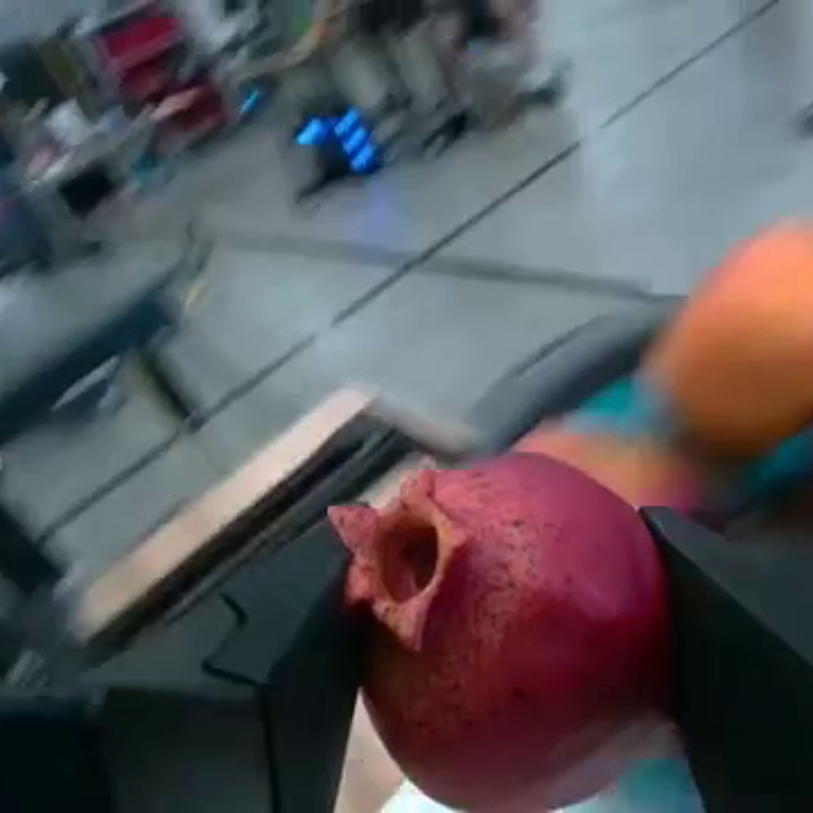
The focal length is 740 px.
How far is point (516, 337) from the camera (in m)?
2.50
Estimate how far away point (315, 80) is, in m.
5.16
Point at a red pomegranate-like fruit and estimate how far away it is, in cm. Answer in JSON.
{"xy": [509, 626], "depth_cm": 8.1}
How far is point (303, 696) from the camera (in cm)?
7.1
